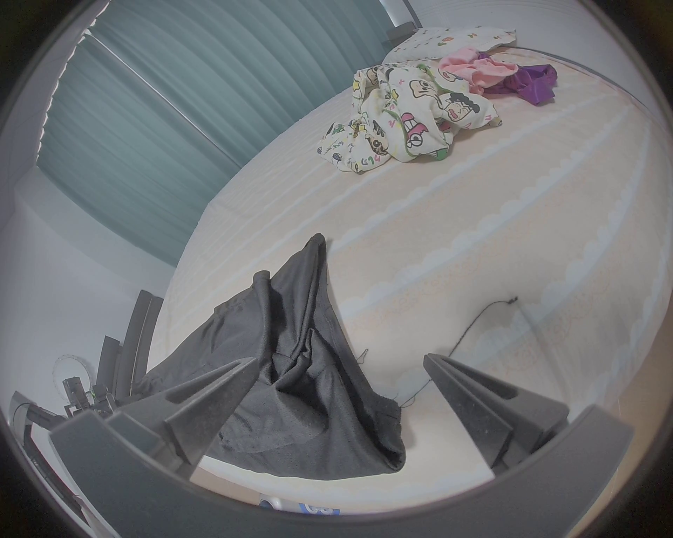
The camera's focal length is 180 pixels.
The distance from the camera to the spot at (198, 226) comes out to 94.9 centimetres.
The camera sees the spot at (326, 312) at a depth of 16.2 centimetres.
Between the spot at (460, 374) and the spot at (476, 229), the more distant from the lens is the spot at (476, 229).
